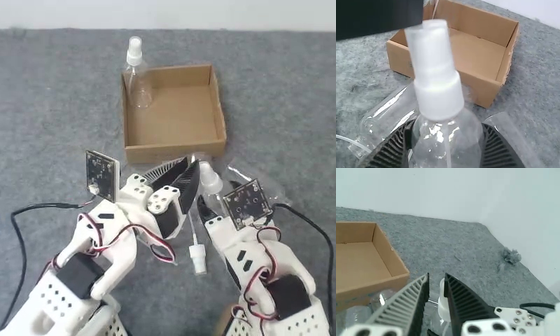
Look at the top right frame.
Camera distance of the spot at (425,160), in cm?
About 10.5 centimetres.

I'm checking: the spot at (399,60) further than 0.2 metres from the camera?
Yes.

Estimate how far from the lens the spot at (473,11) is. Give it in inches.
About 13.3 inches.

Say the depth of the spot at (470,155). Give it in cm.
About 10.2 centimetres.

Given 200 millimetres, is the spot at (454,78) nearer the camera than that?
Yes.

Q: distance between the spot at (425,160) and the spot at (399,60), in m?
About 0.179 metres.

